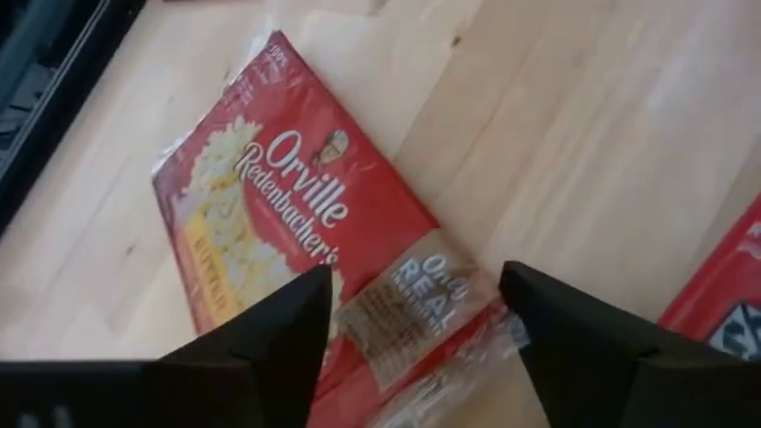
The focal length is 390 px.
The arm's lateral step to align the jaws with the red popcorn bag @ (x=698, y=321) is 52 mm right.
